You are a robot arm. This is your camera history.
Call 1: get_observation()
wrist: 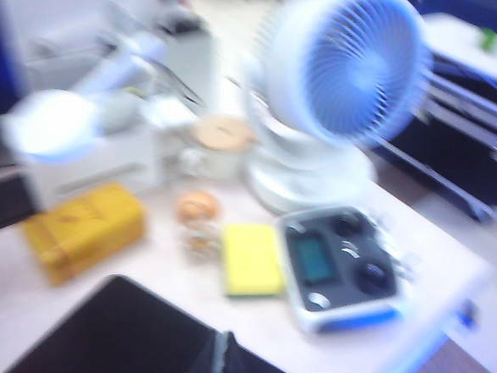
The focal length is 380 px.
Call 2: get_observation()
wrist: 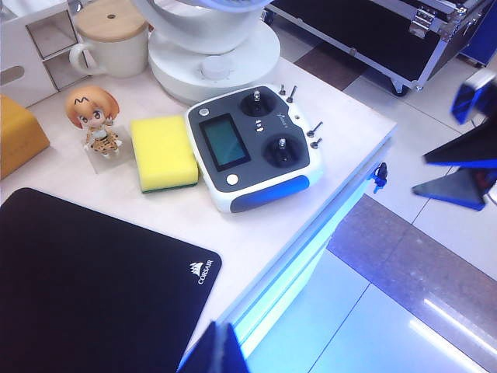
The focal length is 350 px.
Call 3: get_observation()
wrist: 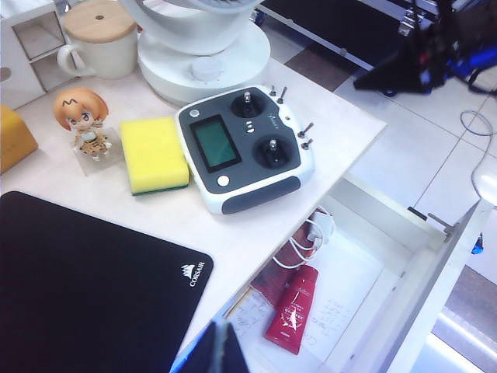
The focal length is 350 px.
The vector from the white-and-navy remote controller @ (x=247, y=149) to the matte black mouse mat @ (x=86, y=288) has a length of 23.6 centimetres.
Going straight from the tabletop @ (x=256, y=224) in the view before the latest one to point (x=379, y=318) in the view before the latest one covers 89.8 centimetres.
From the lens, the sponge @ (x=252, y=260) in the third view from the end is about 49.7 centimetres away.
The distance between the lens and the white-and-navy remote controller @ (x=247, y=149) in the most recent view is 43.5 centimetres.
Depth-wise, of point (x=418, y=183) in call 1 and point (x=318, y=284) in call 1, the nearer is point (x=318, y=284) in call 1.
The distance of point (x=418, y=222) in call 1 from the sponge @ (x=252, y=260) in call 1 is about 29.9 centimetres.
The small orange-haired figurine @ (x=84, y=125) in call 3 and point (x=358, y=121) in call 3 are 39.0 centimetres apart.
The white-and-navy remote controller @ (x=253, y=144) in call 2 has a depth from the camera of 43.9 centimetres.
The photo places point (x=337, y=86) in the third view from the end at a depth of 47.0 centimetres.
